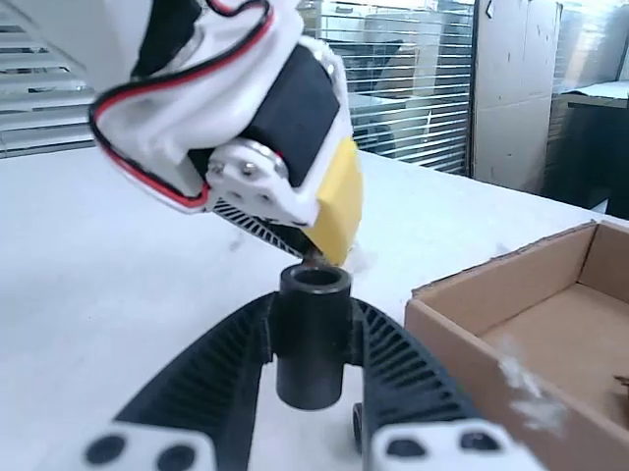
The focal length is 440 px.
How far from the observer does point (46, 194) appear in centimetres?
38.6

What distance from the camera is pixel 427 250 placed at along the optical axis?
316 millimetres

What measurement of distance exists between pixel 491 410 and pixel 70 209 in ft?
1.13

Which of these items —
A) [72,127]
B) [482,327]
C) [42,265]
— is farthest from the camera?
[72,127]

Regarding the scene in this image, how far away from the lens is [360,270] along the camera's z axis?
286 mm

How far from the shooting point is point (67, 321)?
0.23m

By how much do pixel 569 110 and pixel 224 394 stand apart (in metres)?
1.49

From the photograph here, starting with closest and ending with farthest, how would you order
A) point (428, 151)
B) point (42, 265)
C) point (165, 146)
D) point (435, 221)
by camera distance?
point (165, 146), point (42, 265), point (435, 221), point (428, 151)

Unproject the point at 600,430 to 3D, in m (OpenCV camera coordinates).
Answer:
(0.078, 0.055, 0.125)

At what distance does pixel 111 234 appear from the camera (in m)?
0.32

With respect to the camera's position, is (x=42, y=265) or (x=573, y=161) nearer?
(x=42, y=265)

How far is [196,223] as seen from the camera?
34.4 centimetres

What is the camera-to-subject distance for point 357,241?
0.33 metres

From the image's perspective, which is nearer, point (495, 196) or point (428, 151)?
point (495, 196)

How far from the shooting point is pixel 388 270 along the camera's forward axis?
0.29 metres

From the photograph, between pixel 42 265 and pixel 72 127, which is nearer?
pixel 42 265

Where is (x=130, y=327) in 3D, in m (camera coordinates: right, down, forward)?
(-0.097, 0.046, 0.225)

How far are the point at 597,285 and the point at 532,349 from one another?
84 mm

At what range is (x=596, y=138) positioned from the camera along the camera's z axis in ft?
4.61

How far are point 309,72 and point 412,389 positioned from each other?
82 mm

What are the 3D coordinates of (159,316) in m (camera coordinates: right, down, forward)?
(-0.086, 0.042, 0.234)

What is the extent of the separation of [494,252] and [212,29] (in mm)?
264

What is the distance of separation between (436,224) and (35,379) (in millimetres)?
284
